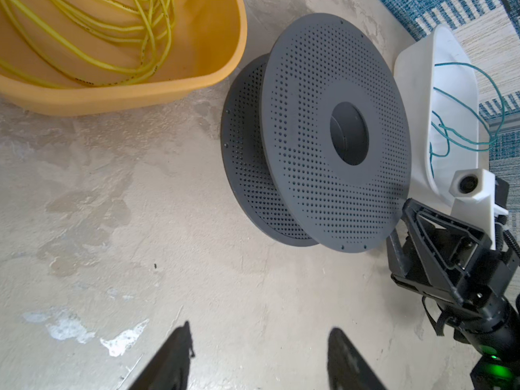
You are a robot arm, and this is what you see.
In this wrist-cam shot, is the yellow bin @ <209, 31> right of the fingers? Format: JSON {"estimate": false}
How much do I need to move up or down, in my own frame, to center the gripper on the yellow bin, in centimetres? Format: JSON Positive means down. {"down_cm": -10.0}
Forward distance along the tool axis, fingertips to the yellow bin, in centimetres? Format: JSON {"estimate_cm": 17.8}
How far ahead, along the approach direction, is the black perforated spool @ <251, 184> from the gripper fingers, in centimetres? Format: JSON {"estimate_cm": 16.5}
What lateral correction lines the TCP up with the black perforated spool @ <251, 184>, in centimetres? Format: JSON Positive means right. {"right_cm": -0.4}
